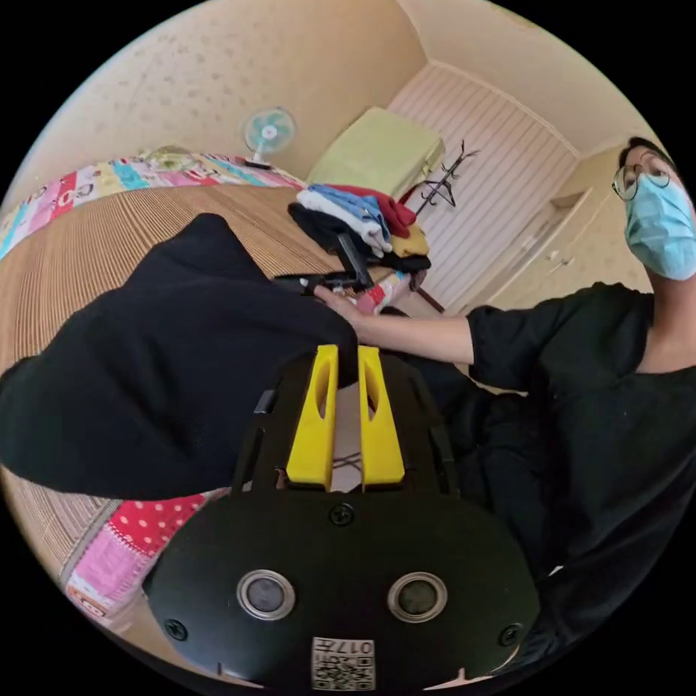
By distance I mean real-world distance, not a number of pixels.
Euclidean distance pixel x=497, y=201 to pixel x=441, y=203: 0.7 m.
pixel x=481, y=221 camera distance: 1.9 m.
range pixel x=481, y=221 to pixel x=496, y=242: 0.3 m.
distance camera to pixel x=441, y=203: 1.9 m.
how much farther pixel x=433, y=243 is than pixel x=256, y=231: 1.7 m.
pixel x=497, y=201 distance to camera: 1.7 m.
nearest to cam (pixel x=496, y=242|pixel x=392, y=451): Pixel x=392, y=451.
